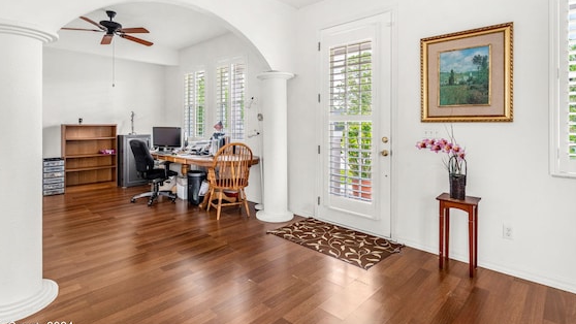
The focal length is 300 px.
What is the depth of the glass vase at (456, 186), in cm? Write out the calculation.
Opposite edges: (457, 173), (457, 199)
Real size ≈ 22.2 cm
Size in pixels = 199 - 173 = 26 px
Depth = focal length · real size / size in pixels = 300 · 22.2 / 26 = 256.2 cm
